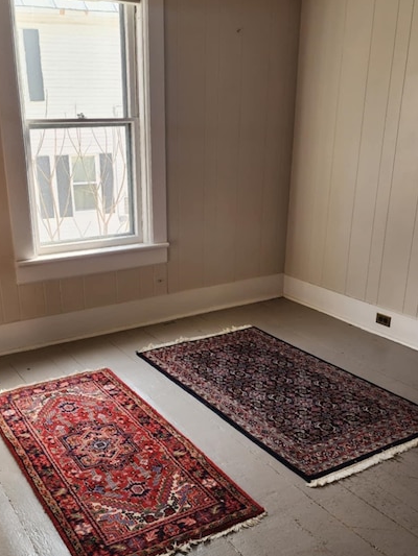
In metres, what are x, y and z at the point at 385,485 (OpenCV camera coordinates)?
(0.74, 0.87, 2.45)

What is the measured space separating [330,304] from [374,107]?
140cm

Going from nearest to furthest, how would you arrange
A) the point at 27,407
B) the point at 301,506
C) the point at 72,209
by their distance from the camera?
the point at 301,506 < the point at 27,407 < the point at 72,209

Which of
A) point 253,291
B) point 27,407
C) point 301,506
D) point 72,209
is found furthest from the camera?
point 253,291

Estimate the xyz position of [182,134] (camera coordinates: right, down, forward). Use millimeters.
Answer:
(-186, -970, 4111)

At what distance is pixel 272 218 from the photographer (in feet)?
15.5

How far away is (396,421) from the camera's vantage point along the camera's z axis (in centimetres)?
296

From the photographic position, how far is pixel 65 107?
12.0 feet

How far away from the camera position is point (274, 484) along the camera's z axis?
8.02 feet

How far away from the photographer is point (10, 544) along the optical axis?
2.05 meters

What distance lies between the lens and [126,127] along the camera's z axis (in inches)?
155

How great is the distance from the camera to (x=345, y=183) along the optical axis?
4311 mm

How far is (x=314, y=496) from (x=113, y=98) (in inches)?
107

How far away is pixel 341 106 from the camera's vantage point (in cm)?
427

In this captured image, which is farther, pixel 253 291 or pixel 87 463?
pixel 253 291

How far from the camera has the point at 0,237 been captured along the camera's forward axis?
11.7ft

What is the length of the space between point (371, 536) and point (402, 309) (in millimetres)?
2108

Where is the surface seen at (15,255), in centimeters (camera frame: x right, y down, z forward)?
(-120, -14, 362)

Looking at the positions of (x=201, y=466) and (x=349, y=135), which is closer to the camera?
(x=201, y=466)

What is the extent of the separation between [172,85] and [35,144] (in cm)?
100

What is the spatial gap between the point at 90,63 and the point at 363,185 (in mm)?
1963

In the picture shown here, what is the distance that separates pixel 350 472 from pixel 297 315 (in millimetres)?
2055
